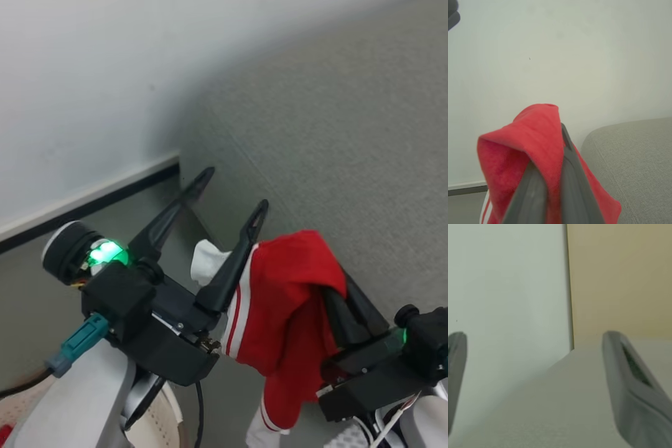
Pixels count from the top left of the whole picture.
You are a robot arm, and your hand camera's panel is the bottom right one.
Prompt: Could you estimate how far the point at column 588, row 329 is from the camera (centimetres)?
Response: That's 144.5 cm.

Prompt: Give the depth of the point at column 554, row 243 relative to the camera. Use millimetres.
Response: 1313 mm or so.

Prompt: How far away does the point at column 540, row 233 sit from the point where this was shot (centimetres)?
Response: I'd say 119.6 cm.

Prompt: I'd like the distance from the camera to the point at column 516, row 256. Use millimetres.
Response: 1043 mm or so.

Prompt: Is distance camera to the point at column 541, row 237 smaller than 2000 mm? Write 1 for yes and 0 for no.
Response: 1

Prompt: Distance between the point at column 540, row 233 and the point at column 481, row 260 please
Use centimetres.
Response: Best guess: 38.9 cm.

